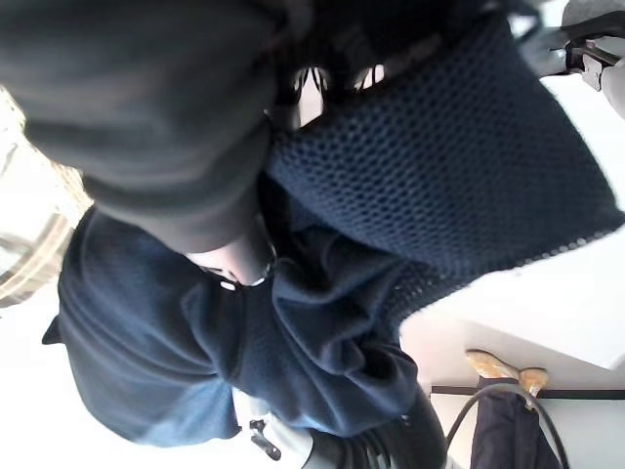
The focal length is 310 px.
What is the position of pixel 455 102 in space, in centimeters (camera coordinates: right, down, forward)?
(2.9, -2.7, 5.6)

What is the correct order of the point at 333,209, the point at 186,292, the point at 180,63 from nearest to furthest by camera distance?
the point at 180,63
the point at 333,209
the point at 186,292

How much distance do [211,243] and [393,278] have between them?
52 millimetres

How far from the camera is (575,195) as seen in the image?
70mm

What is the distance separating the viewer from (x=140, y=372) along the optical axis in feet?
0.41

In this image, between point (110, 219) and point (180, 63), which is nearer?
point (180, 63)

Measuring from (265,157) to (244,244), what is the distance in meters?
0.03

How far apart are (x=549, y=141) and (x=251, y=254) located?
3.00 inches

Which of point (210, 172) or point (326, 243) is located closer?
point (210, 172)

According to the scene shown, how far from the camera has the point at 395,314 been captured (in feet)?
0.31

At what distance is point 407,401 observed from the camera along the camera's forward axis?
0.12m

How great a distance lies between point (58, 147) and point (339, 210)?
0.192 ft

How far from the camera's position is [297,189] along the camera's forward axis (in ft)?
0.23

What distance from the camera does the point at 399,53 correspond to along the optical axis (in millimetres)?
68

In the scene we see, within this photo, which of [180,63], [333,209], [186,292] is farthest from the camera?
[186,292]

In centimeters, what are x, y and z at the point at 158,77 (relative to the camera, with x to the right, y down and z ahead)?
(-2.1, -2.6, 4.7)

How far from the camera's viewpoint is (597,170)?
0.07 meters

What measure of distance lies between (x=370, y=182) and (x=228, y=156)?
0.03 meters

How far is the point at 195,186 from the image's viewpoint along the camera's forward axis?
66mm

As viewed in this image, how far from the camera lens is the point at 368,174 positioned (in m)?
0.06

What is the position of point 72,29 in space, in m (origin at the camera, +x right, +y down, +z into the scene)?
(-0.030, -0.029, 0.041)

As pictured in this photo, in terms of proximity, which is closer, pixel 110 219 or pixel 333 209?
pixel 333 209
